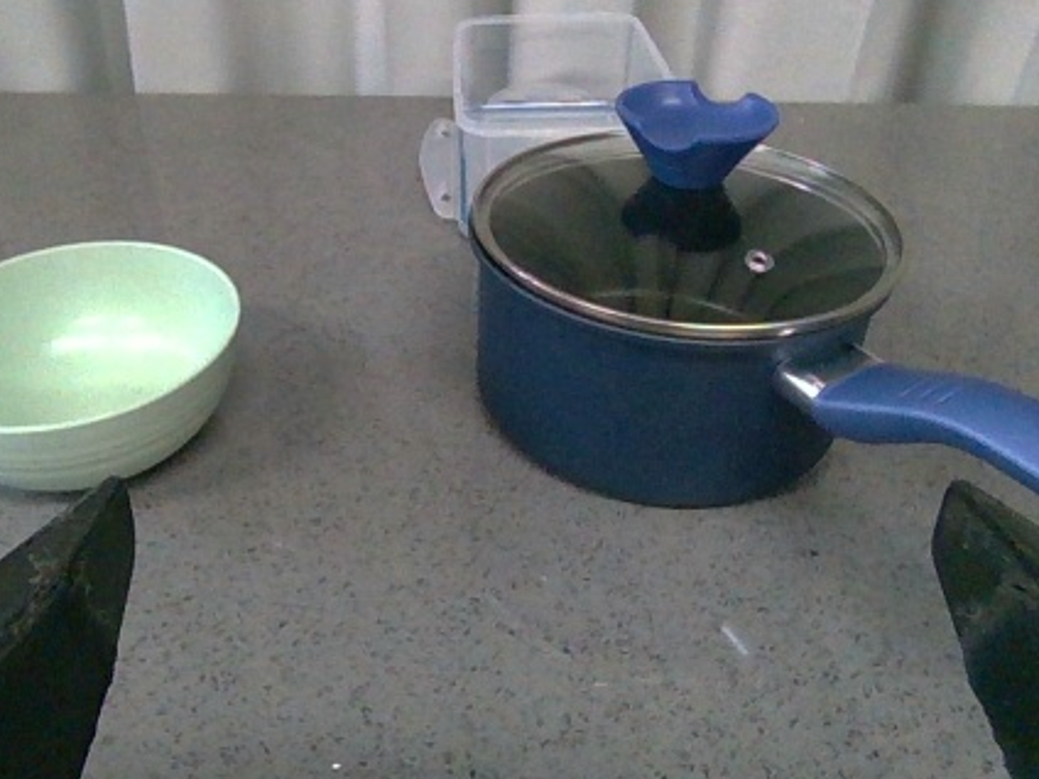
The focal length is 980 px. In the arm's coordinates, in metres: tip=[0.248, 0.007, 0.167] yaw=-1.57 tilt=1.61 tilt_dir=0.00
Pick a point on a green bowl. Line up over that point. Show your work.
Green bowl: pixel (67, 361)
Going straight down, the gripper lands: below the image
Gap right in the image ≈ -0.178 m
Gap up in the image ≈ 0.292 m
Image right, in the arm's axes = (cos(yaw), sin(yaw)) = (cos(-1.57), sin(-1.57)) = (0.001, -1.000)
Image up, in the arm's axes = (-sin(yaw), cos(yaw)) = (1.000, 0.001)
Move = gap right * image right + gap up * image up = -0.178 * (0.001, -1.000) + 0.292 * (1.000, 0.001) = (0.292, 0.178) m
Goal = tip + move = (0.248, 0.007) + (0.292, 0.178) = (0.540, 0.185) m
Distance to move = sqrt(0.292^2 + 0.178^2) = 0.342 m
Lined up already (within 0.02 m)? 0.342 >= 0.02, so no
